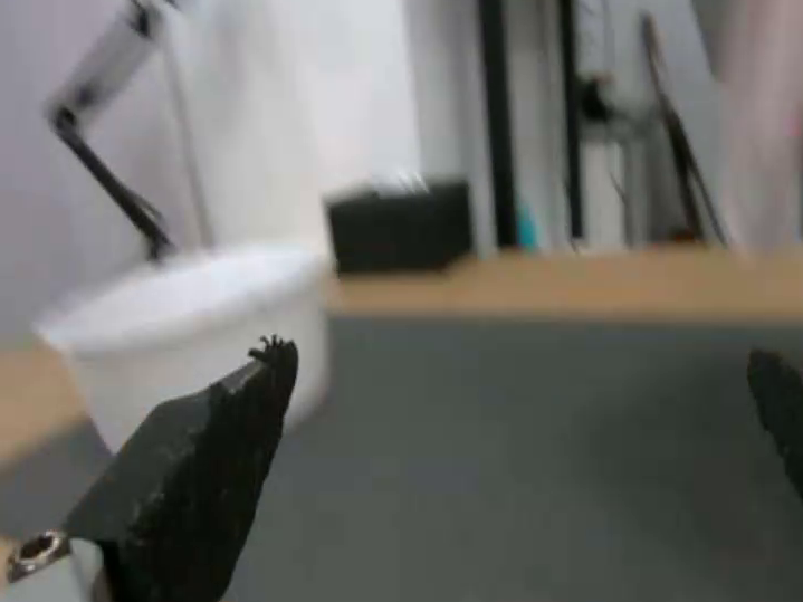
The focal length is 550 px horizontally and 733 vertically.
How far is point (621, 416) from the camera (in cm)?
40.9
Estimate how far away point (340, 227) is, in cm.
84.9
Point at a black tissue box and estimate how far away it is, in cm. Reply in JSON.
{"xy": [418, 229], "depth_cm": 79.8}
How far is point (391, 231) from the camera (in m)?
0.815
